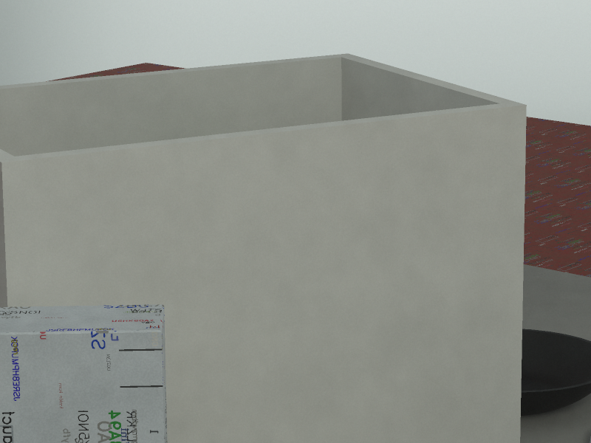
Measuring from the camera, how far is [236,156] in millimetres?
1068

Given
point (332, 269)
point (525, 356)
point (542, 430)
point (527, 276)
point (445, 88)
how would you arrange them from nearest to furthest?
point (332, 269) < point (445, 88) < point (542, 430) < point (525, 356) < point (527, 276)

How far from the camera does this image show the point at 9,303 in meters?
1.027

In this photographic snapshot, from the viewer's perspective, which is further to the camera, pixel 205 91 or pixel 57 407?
pixel 205 91

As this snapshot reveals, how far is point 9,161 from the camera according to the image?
101.2 centimetres

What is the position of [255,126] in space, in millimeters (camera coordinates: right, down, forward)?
(-25, -58, 1285)

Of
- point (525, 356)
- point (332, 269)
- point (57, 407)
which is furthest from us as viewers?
point (525, 356)

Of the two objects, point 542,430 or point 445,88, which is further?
point 542,430

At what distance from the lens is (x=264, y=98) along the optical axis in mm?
1283

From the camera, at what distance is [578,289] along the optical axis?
1.597 m

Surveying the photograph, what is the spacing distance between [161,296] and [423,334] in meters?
0.160

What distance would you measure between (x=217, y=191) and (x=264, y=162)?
0.029 m

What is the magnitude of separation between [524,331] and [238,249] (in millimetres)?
371

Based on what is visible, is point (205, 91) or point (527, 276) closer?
point (205, 91)

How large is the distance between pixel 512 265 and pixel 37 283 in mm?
278

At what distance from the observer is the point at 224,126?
1275 mm

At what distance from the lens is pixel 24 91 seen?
3.970 ft

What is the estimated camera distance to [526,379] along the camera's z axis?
137.1 centimetres

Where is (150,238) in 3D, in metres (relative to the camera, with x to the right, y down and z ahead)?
(-0.073, 0.009, 1.055)

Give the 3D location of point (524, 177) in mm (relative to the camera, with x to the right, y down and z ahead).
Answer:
(125, -24, 1153)

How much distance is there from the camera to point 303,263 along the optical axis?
1099 mm

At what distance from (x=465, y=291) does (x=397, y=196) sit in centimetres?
7.3

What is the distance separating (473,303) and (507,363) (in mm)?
44
